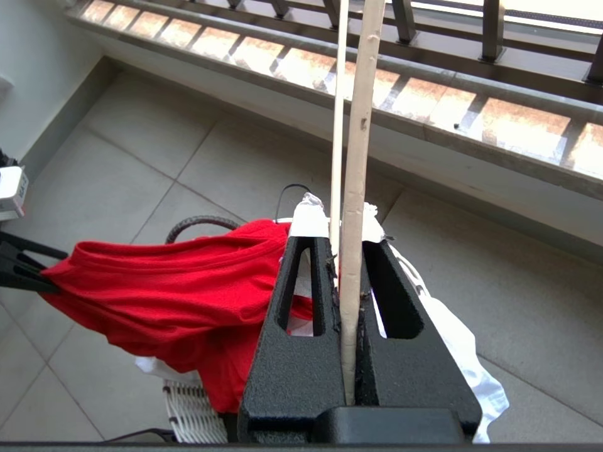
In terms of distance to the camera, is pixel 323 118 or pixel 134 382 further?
pixel 134 382

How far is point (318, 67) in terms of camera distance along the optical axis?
720 millimetres

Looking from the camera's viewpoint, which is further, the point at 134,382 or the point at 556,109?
the point at 134,382

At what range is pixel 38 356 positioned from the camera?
1.102 meters

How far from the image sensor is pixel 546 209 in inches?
24.38

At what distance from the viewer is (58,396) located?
40.39 inches

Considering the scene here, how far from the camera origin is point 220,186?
107.5 cm

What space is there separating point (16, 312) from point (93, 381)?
1.344 feet

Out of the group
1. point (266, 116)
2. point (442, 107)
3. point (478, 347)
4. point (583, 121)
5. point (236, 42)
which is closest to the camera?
point (583, 121)

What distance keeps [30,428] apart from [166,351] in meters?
0.872

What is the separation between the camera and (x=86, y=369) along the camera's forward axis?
3.346ft

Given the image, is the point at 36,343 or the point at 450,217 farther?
the point at 36,343

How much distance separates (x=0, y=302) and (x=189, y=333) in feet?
3.809

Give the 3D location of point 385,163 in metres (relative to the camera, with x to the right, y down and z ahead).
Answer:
(0.173, -0.129, 0.841)

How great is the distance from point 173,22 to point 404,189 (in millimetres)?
659

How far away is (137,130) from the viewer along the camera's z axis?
129.2cm

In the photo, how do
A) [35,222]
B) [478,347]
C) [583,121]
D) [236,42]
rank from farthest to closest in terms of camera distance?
[35,222], [236,42], [478,347], [583,121]

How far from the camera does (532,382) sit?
0.663 m

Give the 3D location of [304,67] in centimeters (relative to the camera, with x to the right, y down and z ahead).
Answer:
(0.6, -28.5, 73.3)

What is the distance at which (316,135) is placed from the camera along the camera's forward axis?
3.015 feet

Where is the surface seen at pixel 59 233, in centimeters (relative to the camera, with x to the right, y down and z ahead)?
(-76.4, 2.5, 128.0)

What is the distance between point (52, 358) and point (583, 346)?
3.963 ft

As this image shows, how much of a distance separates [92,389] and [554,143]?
1085 millimetres
